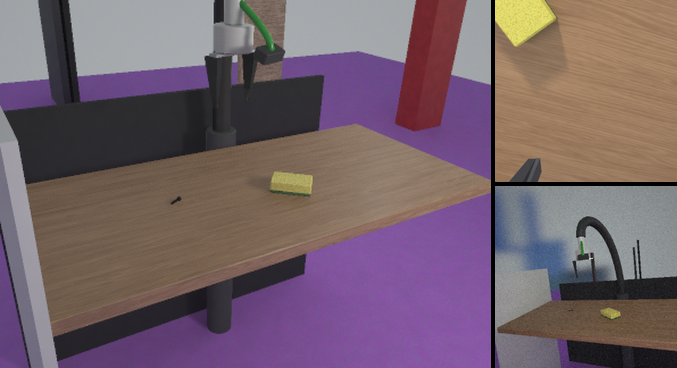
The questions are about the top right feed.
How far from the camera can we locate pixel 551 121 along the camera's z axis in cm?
36.3

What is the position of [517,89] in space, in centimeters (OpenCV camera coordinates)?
(-10.2, -0.3, 34.7)

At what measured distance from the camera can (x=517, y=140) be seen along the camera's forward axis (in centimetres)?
37.9

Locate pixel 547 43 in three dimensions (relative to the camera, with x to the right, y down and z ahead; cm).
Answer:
(-5.3, -6.5, 31.9)

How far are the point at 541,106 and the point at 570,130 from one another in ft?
0.191

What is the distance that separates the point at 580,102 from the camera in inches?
13.71

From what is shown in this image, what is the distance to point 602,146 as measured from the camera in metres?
0.373

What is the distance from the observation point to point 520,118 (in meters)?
0.364

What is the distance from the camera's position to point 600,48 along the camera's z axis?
0.317m

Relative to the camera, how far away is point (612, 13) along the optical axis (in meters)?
0.299

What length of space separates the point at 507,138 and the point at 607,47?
0.714 feet

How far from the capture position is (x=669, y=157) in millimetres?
373

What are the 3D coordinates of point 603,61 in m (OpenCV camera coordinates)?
(0.024, -0.041, 0.323)

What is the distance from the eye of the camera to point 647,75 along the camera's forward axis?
326 millimetres
